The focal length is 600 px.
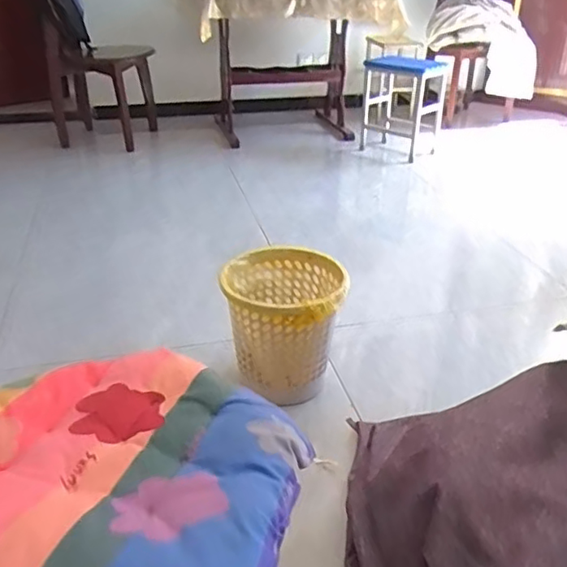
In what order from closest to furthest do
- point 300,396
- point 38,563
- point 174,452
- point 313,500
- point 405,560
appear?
point 38,563, point 174,452, point 405,560, point 313,500, point 300,396

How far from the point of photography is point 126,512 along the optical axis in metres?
0.547

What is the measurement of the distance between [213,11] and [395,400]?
1.759 meters

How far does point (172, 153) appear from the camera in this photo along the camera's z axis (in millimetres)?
2624

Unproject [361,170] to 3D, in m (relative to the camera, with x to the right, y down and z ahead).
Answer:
(0.374, -0.542, 2.904)

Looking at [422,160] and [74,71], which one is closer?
[74,71]

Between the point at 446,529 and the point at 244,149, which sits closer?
the point at 446,529

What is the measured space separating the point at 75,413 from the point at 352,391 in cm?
76.3

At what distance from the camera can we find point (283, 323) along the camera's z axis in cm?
115.6

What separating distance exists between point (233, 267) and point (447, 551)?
746 mm

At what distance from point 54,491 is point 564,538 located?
0.555 meters

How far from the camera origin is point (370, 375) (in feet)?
4.481

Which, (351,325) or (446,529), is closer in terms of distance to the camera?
(446,529)

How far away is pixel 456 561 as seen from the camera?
73.0cm

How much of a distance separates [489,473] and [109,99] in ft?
7.662

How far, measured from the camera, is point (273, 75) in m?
2.669

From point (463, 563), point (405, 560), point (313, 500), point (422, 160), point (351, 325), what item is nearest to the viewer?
point (463, 563)

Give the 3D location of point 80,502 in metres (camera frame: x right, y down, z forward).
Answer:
(-0.188, 0.202, 0.556)

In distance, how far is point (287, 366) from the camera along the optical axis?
123.6cm

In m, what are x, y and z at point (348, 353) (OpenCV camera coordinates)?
(0.159, 0.170, 1.461)

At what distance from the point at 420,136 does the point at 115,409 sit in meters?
2.414

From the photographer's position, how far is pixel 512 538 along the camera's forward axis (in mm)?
704

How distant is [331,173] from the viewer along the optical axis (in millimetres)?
2902
